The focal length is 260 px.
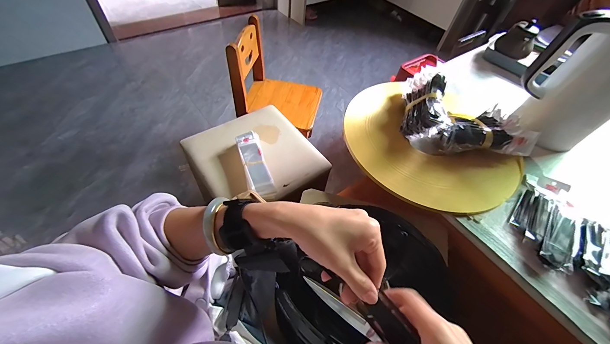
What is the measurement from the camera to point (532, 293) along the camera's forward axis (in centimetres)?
41.8

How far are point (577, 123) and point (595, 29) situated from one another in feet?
0.608

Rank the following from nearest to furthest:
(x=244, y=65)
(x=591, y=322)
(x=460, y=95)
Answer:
(x=591, y=322)
(x=460, y=95)
(x=244, y=65)

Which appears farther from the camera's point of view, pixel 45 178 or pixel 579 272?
pixel 45 178

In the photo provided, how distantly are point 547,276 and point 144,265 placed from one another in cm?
58.6

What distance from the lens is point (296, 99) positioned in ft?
3.496

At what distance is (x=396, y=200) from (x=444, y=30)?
5.254 ft

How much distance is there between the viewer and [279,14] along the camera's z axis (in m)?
2.221

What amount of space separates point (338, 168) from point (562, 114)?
74.9 centimetres

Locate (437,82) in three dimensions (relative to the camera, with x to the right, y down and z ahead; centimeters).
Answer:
(28.5, -19.2, 55.5)

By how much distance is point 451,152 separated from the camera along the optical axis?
54.3cm

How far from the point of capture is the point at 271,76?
5.385 feet

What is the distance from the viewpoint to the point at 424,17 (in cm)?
198.0

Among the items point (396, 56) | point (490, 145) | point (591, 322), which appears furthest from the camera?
point (396, 56)

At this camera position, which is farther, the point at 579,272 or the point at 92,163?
the point at 92,163

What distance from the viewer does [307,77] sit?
1662mm

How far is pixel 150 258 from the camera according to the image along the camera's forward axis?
253 mm

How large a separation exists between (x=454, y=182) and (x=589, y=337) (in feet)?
0.926

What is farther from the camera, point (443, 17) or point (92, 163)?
point (443, 17)

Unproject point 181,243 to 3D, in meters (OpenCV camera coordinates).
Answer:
(-0.132, 0.076, 0.275)

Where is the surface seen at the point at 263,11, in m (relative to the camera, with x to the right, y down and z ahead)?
(-0.358, -1.387, 2.244)

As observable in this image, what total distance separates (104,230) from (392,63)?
1.950m

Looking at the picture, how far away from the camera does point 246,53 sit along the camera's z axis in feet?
3.024
